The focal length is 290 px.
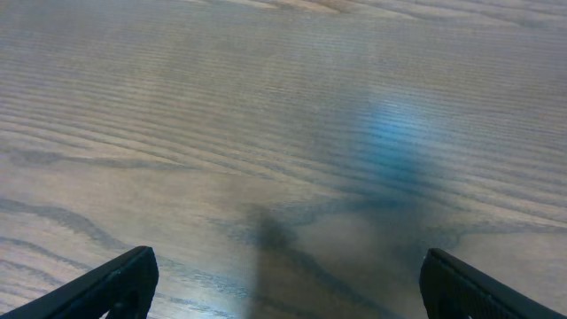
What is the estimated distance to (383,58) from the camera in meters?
0.245

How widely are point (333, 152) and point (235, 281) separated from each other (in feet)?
0.356

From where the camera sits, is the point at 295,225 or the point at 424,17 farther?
the point at 424,17

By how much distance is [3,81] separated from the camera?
263 mm

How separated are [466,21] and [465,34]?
0.053 feet

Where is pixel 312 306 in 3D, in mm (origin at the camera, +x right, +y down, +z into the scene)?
(16, 85, 168)

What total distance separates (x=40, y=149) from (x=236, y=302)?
0.657ft

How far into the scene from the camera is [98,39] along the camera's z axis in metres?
0.281

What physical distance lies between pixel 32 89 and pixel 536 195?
1.339 ft

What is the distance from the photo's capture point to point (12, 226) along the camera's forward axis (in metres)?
0.202

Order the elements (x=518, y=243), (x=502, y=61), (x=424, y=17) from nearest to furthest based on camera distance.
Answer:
(x=518, y=243) < (x=502, y=61) < (x=424, y=17)

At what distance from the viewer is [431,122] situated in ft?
0.703

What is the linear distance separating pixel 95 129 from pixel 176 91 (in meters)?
0.072

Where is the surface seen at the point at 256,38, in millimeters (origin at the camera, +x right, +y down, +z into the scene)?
(-27, -113, 266)

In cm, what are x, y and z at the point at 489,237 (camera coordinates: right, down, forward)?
(12.6, 4.8, 17.7)

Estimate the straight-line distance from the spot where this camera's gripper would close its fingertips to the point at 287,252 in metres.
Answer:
0.090

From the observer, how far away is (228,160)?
21.3 cm

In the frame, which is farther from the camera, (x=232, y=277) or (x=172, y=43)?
(x=172, y=43)

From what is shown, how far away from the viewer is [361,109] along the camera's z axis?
0.224 metres

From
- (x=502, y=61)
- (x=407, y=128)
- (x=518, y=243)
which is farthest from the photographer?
(x=502, y=61)

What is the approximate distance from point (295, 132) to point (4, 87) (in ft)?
0.889

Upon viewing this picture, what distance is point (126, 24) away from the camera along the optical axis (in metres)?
0.287

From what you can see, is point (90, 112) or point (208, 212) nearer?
point (208, 212)

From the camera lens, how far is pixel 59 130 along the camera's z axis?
23.5cm

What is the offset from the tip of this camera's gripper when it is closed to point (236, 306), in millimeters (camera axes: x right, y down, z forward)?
(-28, 53, 75)

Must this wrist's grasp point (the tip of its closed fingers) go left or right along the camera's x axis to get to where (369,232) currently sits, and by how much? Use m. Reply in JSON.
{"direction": "right", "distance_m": 0.055}

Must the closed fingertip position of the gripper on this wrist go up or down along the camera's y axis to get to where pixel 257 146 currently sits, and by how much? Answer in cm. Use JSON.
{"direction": "up", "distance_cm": 4.4}
